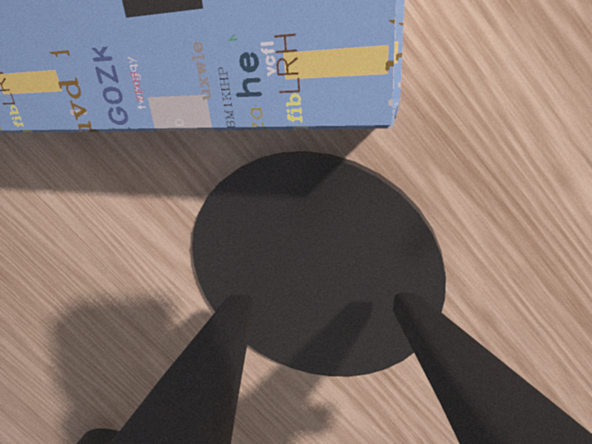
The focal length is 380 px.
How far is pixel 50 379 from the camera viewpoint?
0.235 m

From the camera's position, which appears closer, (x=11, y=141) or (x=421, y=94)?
(x=421, y=94)

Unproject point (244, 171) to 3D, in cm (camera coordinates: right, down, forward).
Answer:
(-1.7, -1.7, 12.6)

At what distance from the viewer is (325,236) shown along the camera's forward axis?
5.02 inches

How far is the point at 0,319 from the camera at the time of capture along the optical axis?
0.221 metres

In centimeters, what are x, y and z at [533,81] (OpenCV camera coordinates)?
(6.0, -3.5, 9.5)

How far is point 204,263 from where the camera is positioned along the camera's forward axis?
14.9 cm

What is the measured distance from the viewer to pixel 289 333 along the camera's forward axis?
5.98 inches

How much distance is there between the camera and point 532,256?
4.49 inches

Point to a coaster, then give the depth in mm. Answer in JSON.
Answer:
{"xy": [317, 260], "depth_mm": 133}

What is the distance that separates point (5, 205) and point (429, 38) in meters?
0.191

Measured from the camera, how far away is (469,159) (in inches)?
4.23

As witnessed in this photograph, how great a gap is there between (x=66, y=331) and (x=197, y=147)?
5.74 inches

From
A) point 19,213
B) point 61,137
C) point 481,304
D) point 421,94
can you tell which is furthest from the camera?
point 19,213

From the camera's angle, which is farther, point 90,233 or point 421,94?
point 90,233

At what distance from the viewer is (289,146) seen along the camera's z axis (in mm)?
122

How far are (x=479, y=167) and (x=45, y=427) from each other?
322mm

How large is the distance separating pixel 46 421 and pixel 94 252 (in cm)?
17.5
